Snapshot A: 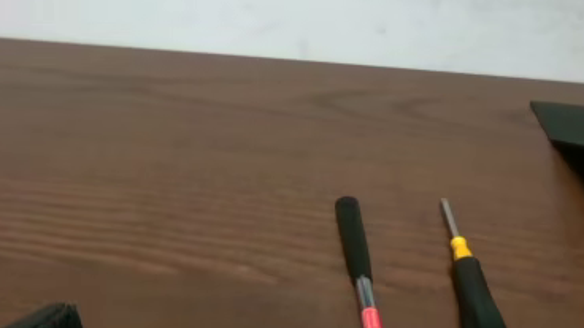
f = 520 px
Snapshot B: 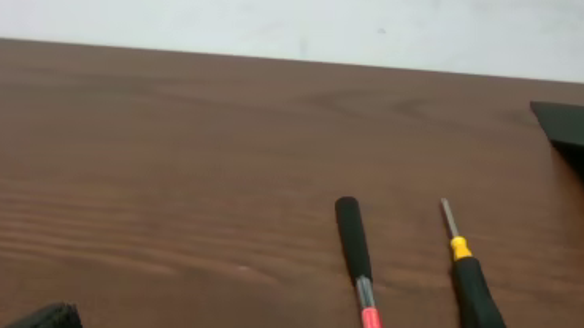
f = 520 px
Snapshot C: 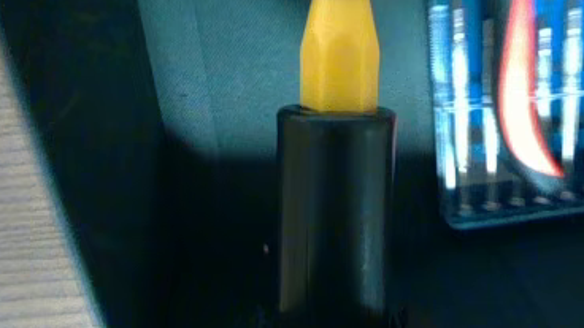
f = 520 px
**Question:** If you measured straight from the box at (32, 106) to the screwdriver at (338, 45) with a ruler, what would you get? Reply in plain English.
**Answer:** 6.7 cm or so.

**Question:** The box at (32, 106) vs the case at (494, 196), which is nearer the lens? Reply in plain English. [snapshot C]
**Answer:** The box is closest.

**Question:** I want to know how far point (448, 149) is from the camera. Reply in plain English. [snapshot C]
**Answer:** Approximately 18.3 cm.

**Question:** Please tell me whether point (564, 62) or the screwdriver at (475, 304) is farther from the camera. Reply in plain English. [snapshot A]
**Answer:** My answer is point (564, 62).

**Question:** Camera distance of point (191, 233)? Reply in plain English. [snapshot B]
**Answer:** About 36.4 cm from the camera.

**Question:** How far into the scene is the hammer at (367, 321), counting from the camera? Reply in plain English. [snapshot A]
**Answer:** Approximately 28.3 cm.

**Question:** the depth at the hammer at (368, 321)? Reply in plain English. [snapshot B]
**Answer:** Its depth is about 28.2 cm.

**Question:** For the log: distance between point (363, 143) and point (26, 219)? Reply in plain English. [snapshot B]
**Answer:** They're about 27.1 cm apart.

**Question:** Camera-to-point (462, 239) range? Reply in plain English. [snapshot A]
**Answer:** Roughly 33.8 cm from the viewpoint.

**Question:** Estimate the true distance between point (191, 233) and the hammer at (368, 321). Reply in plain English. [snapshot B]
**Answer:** About 14.3 cm apart.

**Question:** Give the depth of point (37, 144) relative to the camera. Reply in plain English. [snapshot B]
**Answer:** That's 46.0 cm.

